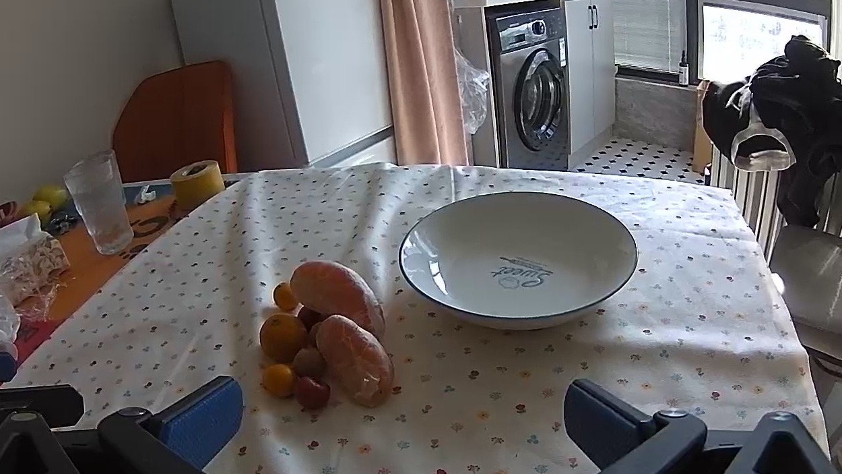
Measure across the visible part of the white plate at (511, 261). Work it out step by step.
Real span ≈ 19.9 cm
Opposite edges: (399, 260), (636, 260)
Span in pixels = 636 − 399 = 237 px
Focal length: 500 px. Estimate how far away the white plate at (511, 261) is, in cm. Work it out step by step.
Depth = focal length × real span / span in pixels = 500 × 19.9 / 237 = 42.0 cm
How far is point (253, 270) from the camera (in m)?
0.498
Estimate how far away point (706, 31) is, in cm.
215.9
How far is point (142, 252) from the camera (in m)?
0.580
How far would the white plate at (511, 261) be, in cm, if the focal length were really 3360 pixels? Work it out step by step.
Depth = focal length × real span / span in pixels = 3360 × 19.9 / 237 = 282.1 cm
